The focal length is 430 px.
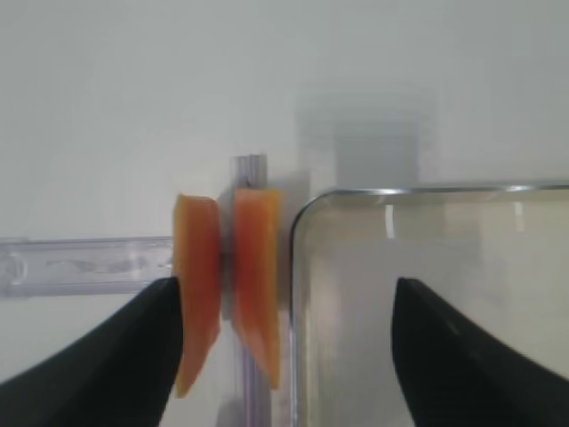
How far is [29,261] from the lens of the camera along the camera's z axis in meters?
0.275

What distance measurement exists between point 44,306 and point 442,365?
0.869 ft

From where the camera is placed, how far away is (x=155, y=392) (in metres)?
0.098

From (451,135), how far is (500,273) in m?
0.092

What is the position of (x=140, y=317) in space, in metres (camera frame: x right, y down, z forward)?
(-0.031, 0.026, 0.093)

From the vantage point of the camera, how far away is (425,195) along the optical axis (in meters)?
0.275

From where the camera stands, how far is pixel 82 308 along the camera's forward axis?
276 mm

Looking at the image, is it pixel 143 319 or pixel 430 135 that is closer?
pixel 143 319

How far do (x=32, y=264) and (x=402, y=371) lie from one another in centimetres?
24.9

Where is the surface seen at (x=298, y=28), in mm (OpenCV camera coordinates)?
(8, -104, 275)

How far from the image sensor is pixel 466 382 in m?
0.077

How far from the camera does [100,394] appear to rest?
0.233ft

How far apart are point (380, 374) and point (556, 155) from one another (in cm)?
17.6

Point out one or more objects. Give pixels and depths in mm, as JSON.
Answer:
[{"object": "cheese", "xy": [256, 276], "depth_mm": 198}]

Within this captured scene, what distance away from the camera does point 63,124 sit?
27.6cm

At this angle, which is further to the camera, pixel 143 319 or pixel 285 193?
pixel 285 193

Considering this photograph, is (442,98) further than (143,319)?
Yes

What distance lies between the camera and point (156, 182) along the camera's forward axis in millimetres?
276
